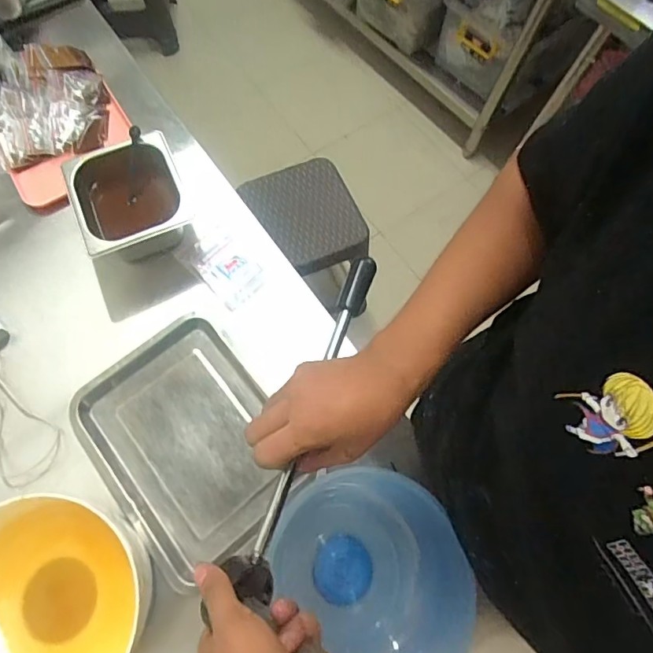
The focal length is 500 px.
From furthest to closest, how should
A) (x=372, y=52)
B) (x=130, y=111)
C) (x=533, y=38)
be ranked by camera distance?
(x=372, y=52), (x=533, y=38), (x=130, y=111)

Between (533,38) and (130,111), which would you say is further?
(533,38)

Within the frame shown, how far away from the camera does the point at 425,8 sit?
1344 millimetres

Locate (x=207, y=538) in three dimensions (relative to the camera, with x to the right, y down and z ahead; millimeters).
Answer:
(-153, 266, 656)

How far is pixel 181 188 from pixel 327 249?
48.5 centimetres

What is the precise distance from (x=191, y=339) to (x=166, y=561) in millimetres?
283

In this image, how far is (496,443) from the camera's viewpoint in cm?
60.2

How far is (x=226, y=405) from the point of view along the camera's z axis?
0.705 metres

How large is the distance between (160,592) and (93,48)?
0.894 m

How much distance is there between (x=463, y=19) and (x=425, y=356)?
1332 millimetres

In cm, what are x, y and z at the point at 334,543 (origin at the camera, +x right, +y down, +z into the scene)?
(0.8, 26.8, 66.0)

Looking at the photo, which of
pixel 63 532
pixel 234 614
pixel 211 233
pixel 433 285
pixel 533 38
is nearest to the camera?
pixel 234 614

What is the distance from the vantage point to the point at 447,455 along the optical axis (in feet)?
2.014

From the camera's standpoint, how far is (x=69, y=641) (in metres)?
0.561

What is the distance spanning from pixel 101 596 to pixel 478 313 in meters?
0.520

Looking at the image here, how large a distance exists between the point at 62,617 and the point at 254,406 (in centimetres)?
31.7

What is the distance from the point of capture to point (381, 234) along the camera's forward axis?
1.577 m

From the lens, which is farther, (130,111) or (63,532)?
(130,111)

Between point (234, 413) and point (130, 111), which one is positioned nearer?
point (234, 413)

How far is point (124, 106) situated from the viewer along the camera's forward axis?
2.771 feet

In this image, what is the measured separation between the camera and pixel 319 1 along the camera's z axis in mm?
1602

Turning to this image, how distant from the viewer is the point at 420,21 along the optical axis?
1.374 meters

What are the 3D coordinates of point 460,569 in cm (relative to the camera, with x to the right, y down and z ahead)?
(13.9, 25.1, 56.4)
